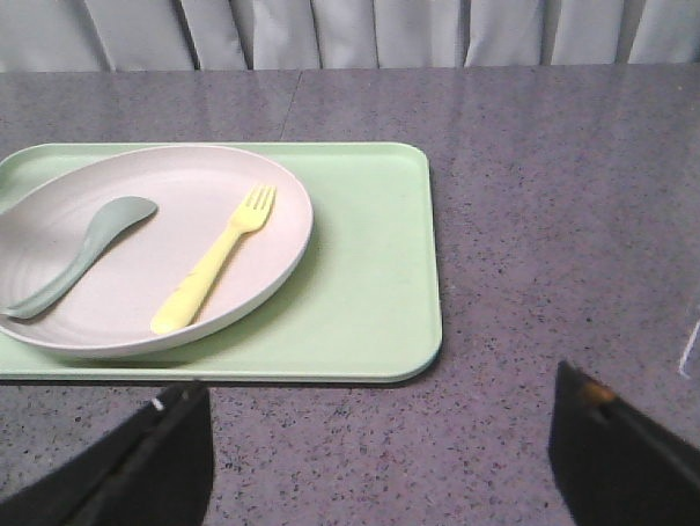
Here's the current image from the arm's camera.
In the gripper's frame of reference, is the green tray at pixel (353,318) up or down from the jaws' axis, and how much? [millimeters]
Down: 87mm
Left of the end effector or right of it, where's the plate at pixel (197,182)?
Left
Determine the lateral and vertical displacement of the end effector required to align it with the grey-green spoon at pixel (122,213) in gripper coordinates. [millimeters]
Left: 187mm and down: 43mm
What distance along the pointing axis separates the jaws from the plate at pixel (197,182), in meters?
0.371m
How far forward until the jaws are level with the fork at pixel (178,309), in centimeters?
23.7cm
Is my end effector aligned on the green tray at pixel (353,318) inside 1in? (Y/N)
N
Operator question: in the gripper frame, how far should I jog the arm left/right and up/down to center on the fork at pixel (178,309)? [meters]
Left: 0.126m and down: 0.086m
